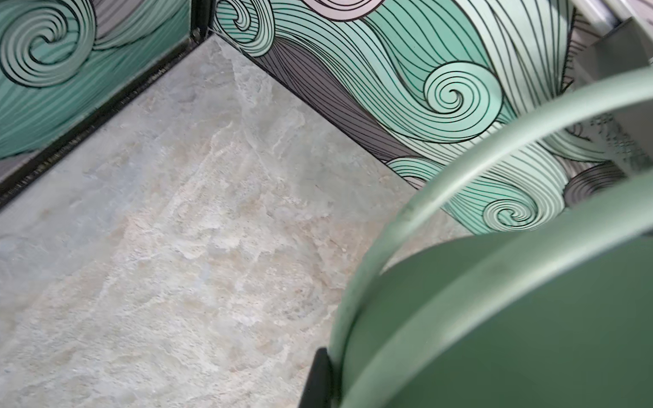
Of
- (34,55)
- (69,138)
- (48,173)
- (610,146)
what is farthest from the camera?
(69,138)

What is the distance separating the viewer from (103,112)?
17.20 inches

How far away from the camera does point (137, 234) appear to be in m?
0.380

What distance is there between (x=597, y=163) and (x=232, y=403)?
25.54 inches

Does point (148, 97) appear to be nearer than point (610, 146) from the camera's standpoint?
No

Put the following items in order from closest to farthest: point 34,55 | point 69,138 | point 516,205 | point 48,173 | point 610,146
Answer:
point 610,146 < point 34,55 < point 48,173 < point 69,138 < point 516,205

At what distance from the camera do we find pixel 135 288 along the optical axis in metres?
0.360

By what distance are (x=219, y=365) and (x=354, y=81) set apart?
1.555 ft

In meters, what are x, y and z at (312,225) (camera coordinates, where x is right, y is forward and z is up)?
(-0.023, 0.492, -0.035)

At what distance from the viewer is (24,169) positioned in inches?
15.05

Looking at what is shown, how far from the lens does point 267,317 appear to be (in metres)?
0.413

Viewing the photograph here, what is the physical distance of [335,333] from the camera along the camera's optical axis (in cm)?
8.5

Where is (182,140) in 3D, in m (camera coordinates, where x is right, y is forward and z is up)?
(-0.221, 0.446, 0.092)

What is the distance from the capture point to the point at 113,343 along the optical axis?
1.098 ft

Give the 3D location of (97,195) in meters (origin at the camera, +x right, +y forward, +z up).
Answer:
(-0.292, 0.375, 0.011)

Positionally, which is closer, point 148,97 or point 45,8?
point 45,8

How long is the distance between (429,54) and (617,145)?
0.267 meters

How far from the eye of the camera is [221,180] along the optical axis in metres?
0.451

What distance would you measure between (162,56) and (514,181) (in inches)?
27.39

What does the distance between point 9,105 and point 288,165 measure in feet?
1.125

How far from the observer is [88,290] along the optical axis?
13.43 inches

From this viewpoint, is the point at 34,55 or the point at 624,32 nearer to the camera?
the point at 624,32

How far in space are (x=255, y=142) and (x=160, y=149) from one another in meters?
0.142
